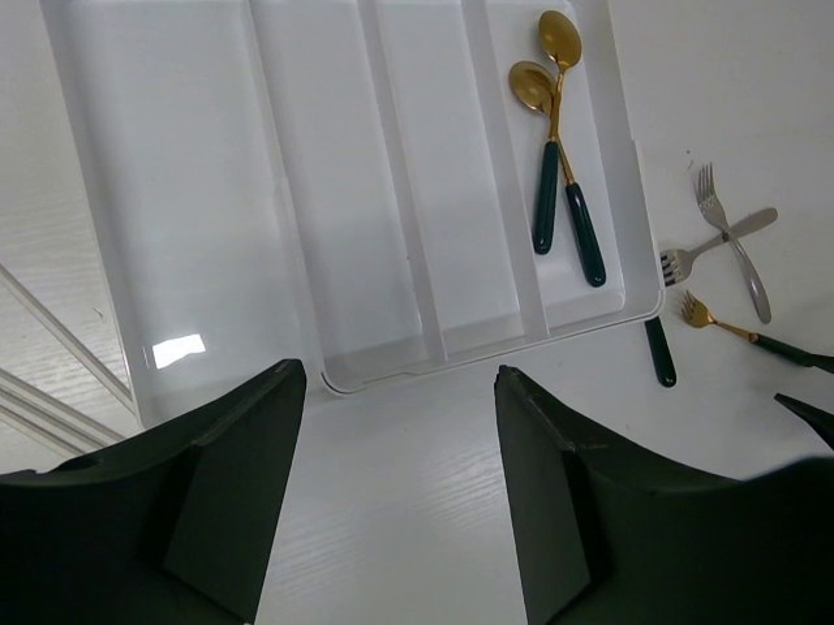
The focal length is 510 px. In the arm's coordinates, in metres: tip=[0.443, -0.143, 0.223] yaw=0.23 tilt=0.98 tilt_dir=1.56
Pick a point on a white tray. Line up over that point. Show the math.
White tray: pixel (310, 169)
Spot straight below the gripper: (310, 356)
Error right in the image ≈ -0.001 m
Error up in the image ≈ 0.124 m
Image right, in the arm's axes = (cos(yaw), sin(yaw)) = (cos(0.23), sin(0.23)) = (0.974, 0.228)
Image up, in the arm's axes = (-sin(yaw), cos(yaw)) = (-0.228, 0.974)
Move = error right × image right + error up × image up = -0.001 × (0.974, 0.228) + 0.124 × (-0.228, 0.974) = (-0.029, 0.121) m
New position = tip + move = (0.443, -0.143) + (-0.029, 0.121) = (0.414, -0.022) m
Distance to move = √((-0.029)² + 0.121²) = 0.124 m
Lined up before the move (within 0.02 m)? 0.124 ≥ 0.02, so no
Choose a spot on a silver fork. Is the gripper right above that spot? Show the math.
Silver fork: pixel (710, 207)
Spot straight below the gripper: (310, 356)
Error right in the image ≈ 0.357 m
Error up in the image ≈ 0.134 m
Image right, in the arm's axes = (cos(yaw), sin(yaw)) = (cos(0.23), sin(0.23)) = (0.974, 0.228)
Image up, in the arm's axes = (-sin(yaw), cos(yaw)) = (-0.228, 0.974)
Move = error right × image right + error up × image up = 0.357 × (0.974, 0.228) + 0.134 × (-0.228, 0.974) = (0.317, 0.212) m
New position = tip + move = (0.443, -0.143) + (0.317, 0.212) = (0.760, 0.069) m
Distance to move = √(0.317² + 0.212²) = 0.381 m
Lined up (within 0.02 m)? 0.381 ≥ 0.02, so no
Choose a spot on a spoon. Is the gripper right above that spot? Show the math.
Spoon: pixel (560, 39)
Spot straight below the gripper: (310, 356)
Error right in the image ≈ 0.180 m
Error up in the image ≈ 0.239 m
Image right, in the arm's axes = (cos(yaw), sin(yaw)) = (cos(0.23), sin(0.23)) = (0.974, 0.228)
Image up, in the arm's axes = (-sin(yaw), cos(yaw)) = (-0.228, 0.974)
Move = error right × image right + error up × image up = 0.180 × (0.974, 0.228) + 0.239 × (-0.228, 0.974) = (0.121, 0.274) m
New position = tip + move = (0.443, -0.143) + (0.121, 0.274) = (0.564, 0.131) m
Distance to move = √(0.121² + 0.274²) = 0.300 m
Lined up (within 0.02 m)? 0.300 ≥ 0.02, so no
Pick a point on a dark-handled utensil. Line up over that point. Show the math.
Dark-handled utensil: pixel (661, 357)
Spot straight below the gripper: (310, 356)
Error right in the image ≈ 0.296 m
Error up in the image ≈ -0.002 m
Image right, in the arm's axes = (cos(yaw), sin(yaw)) = (cos(0.23), sin(0.23)) = (0.974, 0.228)
Image up, in the arm's axes = (-sin(yaw), cos(yaw)) = (-0.228, 0.974)
Move = error right × image right + error up × image up = 0.296 × (0.974, 0.228) + (-0.002) × (-0.228, 0.974) = (0.289, 0.066) m
New position = tip + move = (0.443, -0.143) + (0.289, 0.066) = (0.732, -0.077) m
Distance to move = √(0.289² + 0.066²) = 0.296 m
Lined up before the move (within 0.02 m)? 0.296 ≥ 0.02, so no
